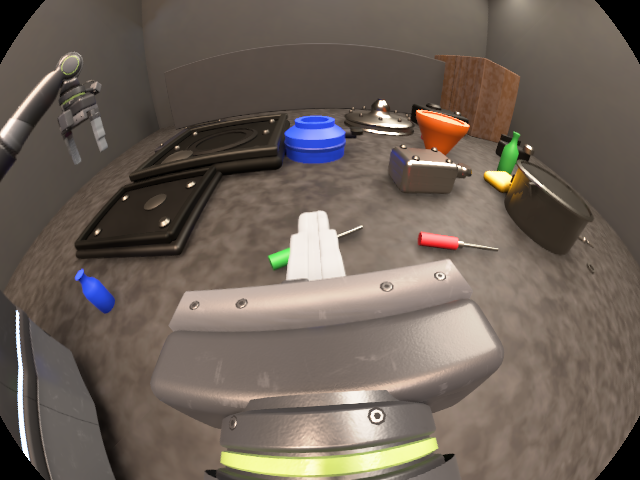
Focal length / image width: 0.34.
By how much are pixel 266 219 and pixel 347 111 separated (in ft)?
4.518

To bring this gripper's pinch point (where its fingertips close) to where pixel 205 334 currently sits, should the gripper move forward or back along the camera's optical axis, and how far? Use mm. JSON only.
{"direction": "back", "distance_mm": 103}

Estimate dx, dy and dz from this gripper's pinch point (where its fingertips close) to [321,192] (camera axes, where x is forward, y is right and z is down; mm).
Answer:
(404, 8, -112)

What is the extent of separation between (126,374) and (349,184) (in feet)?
2.199

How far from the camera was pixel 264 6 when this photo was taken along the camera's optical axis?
1.087 metres

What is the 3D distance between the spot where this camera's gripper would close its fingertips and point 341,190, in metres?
0.433

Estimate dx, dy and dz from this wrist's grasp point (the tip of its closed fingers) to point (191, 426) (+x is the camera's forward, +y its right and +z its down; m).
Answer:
(0.016, -0.164, 0.257)

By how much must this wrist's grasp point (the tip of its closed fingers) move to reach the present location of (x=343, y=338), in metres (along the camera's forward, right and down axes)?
(-0.108, 0.011, 0.039)

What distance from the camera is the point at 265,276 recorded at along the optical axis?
37.0 cm

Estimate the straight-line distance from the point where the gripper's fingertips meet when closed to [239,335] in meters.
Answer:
0.113

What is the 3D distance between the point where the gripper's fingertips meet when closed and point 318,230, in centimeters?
3.2

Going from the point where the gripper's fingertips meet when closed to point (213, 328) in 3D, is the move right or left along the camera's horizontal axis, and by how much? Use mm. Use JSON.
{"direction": "left", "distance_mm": 31}

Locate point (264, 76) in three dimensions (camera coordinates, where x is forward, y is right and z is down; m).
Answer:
(1.300, -0.417, -1.228)

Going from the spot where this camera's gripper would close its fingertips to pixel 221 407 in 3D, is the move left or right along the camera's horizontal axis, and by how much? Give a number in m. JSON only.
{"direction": "left", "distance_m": 0.021}

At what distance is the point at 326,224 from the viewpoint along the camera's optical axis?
140 millimetres

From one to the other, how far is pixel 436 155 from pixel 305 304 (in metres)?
0.645

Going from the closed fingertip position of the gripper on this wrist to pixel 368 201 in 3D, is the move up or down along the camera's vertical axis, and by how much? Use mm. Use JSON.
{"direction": "up", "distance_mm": 84}

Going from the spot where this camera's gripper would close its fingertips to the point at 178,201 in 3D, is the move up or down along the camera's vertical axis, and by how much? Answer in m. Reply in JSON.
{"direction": "up", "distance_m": 0.094}

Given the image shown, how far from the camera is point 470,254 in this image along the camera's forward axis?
0.399 metres

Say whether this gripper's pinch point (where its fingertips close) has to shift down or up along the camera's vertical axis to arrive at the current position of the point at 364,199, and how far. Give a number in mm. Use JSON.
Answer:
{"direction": "up", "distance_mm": 90}
